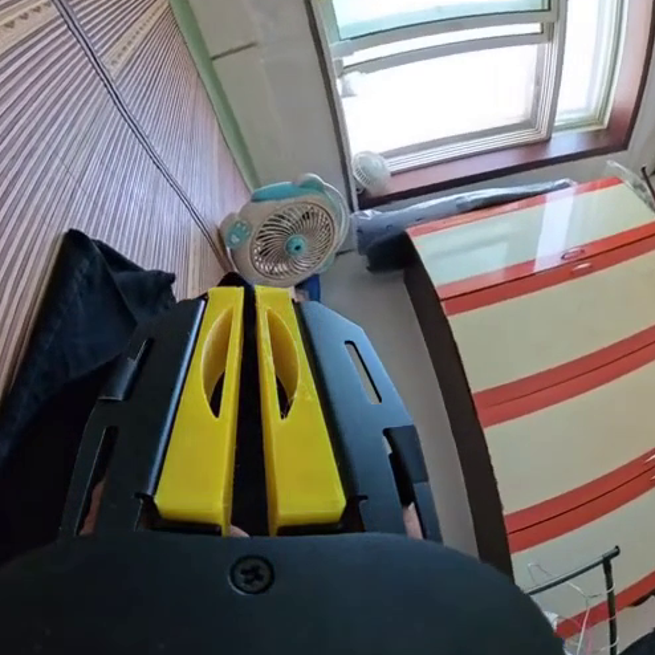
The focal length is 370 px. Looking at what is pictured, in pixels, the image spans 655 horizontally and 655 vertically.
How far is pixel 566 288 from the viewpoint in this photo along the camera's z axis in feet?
5.785

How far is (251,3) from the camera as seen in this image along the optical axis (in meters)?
1.271

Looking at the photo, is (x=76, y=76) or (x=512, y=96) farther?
(x=512, y=96)

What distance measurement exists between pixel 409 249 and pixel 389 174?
61.2cm

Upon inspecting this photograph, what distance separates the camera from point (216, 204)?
103.0 cm

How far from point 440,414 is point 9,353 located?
90.77 inches

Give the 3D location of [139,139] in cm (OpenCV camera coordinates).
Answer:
(-34.4, -35.5, 58.3)

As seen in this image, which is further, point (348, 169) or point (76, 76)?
point (348, 169)

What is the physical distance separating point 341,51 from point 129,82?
1639 millimetres

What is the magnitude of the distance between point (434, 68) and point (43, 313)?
2668 mm

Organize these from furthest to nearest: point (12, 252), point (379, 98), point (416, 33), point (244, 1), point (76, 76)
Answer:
1. point (379, 98)
2. point (416, 33)
3. point (244, 1)
4. point (76, 76)
5. point (12, 252)

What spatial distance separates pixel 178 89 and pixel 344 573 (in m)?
1.154

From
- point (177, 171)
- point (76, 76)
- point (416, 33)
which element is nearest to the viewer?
point (76, 76)

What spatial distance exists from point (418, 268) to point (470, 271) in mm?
330

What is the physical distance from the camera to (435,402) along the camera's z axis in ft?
7.565

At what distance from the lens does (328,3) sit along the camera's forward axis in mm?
1524

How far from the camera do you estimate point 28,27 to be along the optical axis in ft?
0.873

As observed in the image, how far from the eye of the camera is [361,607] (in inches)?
1.92

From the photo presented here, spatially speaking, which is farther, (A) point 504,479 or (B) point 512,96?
(B) point 512,96

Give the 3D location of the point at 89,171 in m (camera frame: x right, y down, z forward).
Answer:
(-0.316, -0.210, 0.404)

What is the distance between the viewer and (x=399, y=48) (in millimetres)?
1909

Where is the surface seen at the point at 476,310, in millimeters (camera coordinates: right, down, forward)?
(746, -70, 1819)

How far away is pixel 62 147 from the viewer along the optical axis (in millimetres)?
342
